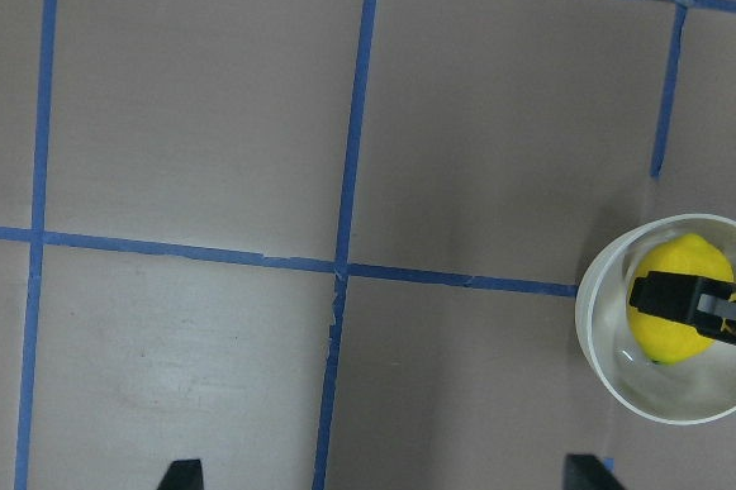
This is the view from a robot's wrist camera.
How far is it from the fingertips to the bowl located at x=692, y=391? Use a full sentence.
The bowl located at x=692, y=391 sits 389 mm from the gripper's fingertips.
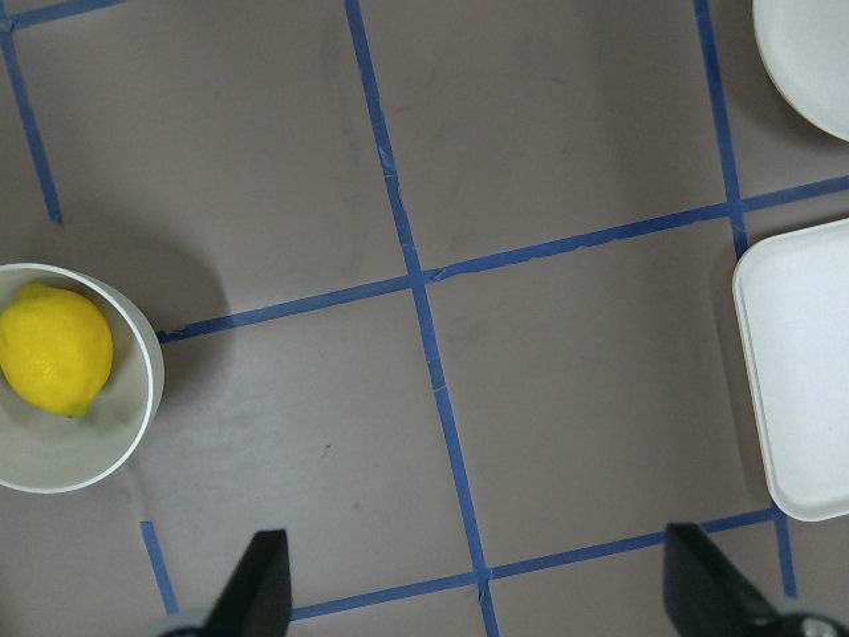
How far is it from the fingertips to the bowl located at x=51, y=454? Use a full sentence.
The bowl located at x=51, y=454 sits 390 mm from the gripper's fingertips.
